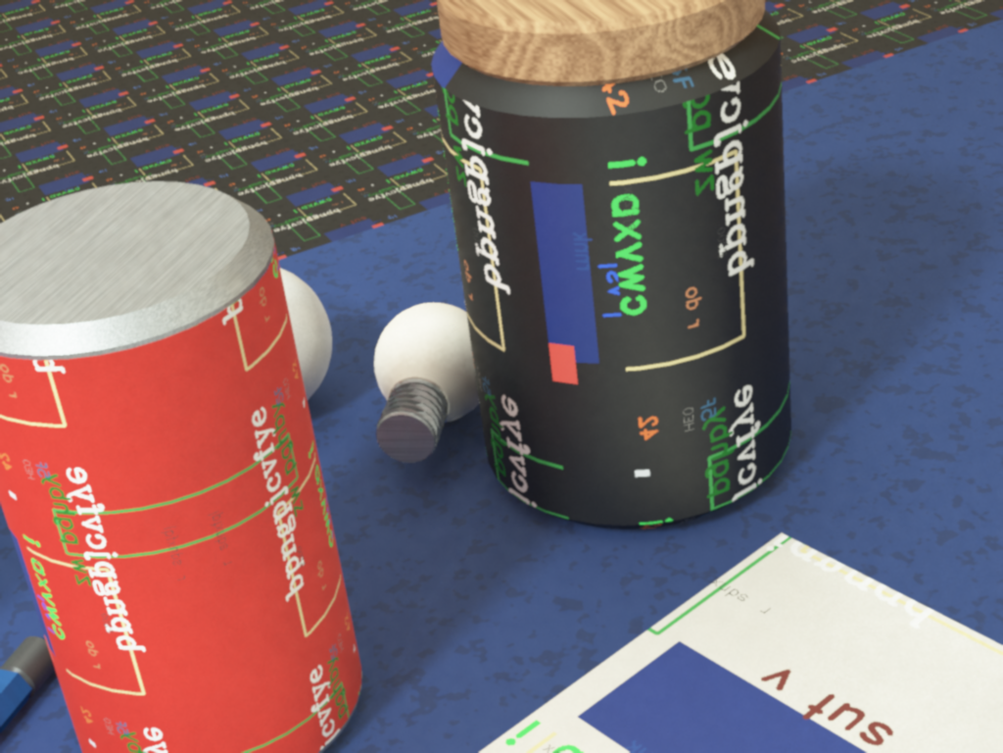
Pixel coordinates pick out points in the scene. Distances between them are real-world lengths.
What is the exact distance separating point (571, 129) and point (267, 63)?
284.7 centimetres

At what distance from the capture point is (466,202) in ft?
1.360

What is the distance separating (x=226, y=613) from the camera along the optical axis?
0.354 m

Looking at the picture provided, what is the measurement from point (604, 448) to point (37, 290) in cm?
15.3

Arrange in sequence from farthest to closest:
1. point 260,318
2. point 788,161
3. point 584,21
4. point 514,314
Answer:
1. point 788,161
2. point 514,314
3. point 584,21
4. point 260,318

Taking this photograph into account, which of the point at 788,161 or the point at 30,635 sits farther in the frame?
the point at 788,161

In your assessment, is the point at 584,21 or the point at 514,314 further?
the point at 514,314

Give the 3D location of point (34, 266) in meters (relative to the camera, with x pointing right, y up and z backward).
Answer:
(-0.090, 0.021, -0.340)

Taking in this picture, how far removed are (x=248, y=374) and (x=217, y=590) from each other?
4.6 centimetres

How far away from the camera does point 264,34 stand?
327.4 centimetres

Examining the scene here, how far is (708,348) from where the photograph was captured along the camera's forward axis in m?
0.417

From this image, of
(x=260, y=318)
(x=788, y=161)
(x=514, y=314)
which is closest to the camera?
(x=260, y=318)

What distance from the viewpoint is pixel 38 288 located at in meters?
0.331

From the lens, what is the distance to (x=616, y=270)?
1.315 feet

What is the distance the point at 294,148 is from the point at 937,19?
3.648 ft

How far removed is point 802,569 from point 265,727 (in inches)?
5.42

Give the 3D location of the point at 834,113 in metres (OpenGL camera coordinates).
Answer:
(0.122, 0.097, -0.644)

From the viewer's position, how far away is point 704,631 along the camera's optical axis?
41.2cm

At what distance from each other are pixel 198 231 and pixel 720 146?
0.121 metres

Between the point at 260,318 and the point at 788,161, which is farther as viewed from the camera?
the point at 788,161

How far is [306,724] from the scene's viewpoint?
0.379m

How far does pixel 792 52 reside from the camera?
2.926 meters

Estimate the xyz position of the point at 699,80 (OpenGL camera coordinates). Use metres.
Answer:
(0.043, 0.065, -0.384)
